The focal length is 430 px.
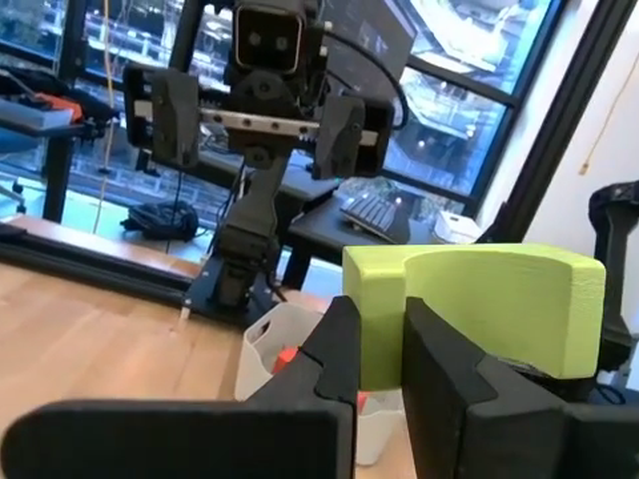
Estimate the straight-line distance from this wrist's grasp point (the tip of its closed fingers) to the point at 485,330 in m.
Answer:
0.035

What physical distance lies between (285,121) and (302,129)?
1.5 centimetres

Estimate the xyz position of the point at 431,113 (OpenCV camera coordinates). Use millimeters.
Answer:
(897, -1001, 3386)

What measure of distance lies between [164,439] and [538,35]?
3.889 m

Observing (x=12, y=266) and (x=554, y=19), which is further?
(x=554, y=19)

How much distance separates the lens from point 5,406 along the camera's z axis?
1.324 feet

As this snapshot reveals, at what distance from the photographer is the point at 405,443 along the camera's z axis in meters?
0.521

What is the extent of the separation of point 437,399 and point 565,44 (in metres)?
3.638

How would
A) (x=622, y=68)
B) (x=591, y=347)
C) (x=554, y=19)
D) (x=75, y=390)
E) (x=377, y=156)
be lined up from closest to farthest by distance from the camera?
(x=591, y=347) < (x=377, y=156) < (x=75, y=390) < (x=622, y=68) < (x=554, y=19)

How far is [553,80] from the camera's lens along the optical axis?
299.6 centimetres

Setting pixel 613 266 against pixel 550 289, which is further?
pixel 613 266

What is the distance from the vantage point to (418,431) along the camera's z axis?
85 millimetres

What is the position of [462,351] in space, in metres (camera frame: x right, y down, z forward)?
(0.025, 0.019, 0.073)

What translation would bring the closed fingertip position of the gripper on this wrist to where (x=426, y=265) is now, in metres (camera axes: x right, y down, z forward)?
(0.014, -0.013, 0.009)

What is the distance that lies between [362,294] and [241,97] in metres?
0.266

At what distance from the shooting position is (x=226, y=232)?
2.002 feet

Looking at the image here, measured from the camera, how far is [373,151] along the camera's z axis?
0.343m

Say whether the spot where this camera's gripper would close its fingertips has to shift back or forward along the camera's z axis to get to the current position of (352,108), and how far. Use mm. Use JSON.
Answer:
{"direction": "forward", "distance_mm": 190}

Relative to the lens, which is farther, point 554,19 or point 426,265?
point 554,19

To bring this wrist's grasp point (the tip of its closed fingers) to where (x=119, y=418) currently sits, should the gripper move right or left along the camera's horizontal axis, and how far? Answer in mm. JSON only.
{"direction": "left", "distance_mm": 32}

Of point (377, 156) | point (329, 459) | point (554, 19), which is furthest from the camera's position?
point (554, 19)

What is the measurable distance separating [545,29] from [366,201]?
2.750m

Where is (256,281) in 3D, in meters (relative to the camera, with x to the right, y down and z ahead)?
(-0.098, 0.065, 0.678)

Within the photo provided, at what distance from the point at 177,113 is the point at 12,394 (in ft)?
1.073

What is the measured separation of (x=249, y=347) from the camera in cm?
47.7

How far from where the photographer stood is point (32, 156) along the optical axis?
10.186 ft

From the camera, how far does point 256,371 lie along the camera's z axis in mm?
471
